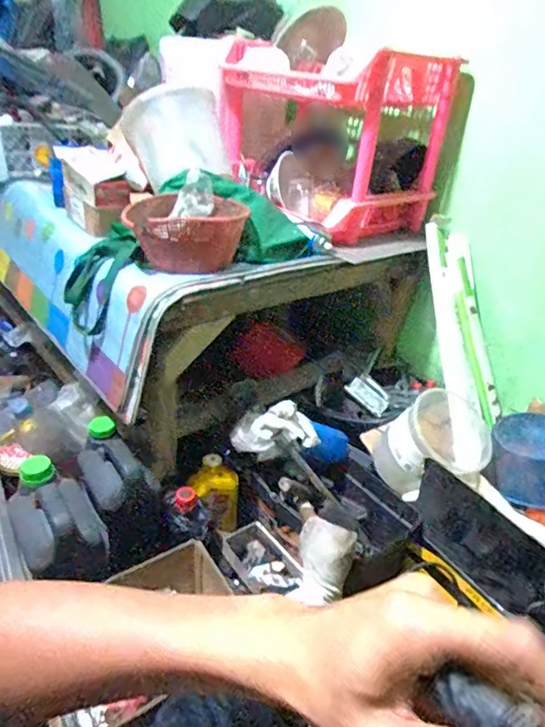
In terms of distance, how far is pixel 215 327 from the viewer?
2.898ft

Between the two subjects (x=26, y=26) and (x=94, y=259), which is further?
(x=26, y=26)

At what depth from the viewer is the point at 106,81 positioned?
5.303 ft

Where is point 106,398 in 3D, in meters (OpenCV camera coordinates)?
(-0.301, 0.064, 0.900)

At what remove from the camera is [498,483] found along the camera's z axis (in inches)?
37.29

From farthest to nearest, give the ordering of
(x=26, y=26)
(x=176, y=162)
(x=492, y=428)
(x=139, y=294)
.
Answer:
(x=26, y=26) > (x=176, y=162) > (x=492, y=428) > (x=139, y=294)

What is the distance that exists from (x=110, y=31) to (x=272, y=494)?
1.614 metres

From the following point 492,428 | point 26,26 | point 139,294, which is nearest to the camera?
point 139,294

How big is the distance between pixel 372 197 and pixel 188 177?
0.401m

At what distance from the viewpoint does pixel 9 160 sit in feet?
4.117

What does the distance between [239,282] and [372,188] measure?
39.8 cm

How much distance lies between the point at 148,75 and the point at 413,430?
100.1 cm

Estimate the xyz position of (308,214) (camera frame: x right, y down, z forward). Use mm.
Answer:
(76, -317, 1052)

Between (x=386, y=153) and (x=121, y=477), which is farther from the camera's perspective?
(x=386, y=153)

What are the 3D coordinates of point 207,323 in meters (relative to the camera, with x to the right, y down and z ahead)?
(-0.113, -0.069, 0.859)

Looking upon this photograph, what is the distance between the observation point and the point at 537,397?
1.069 metres

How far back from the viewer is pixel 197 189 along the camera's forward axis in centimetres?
84.8

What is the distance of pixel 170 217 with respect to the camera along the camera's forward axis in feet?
2.686

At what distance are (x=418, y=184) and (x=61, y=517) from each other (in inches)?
37.35

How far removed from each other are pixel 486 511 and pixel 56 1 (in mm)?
2041

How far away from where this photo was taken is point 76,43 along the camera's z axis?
1.791m

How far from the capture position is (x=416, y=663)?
19.9cm
